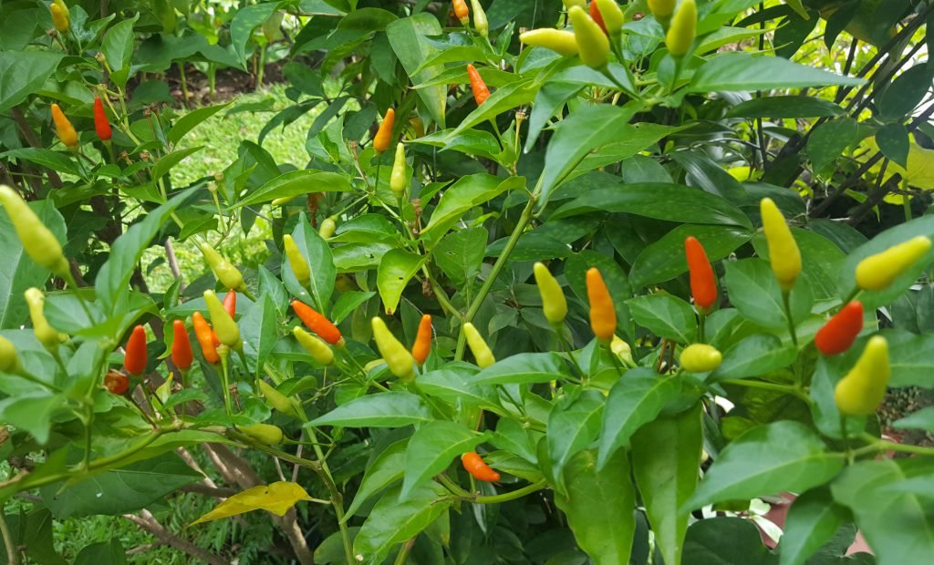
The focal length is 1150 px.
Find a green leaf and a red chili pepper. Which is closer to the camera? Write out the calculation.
Green leaf: pixel (658, 203), depth ~ 56.9 cm
Red chili pepper: pixel (700, 274), depth ~ 43.9 cm
Comparison: 43.9 < 56.9
Closer: red chili pepper
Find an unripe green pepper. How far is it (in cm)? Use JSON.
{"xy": [865, 380], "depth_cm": 37.0}
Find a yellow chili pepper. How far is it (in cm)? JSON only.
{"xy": [780, 246], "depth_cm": 40.7}
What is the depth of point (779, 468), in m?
0.395
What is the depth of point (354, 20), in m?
0.745
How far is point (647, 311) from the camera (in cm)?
47.2
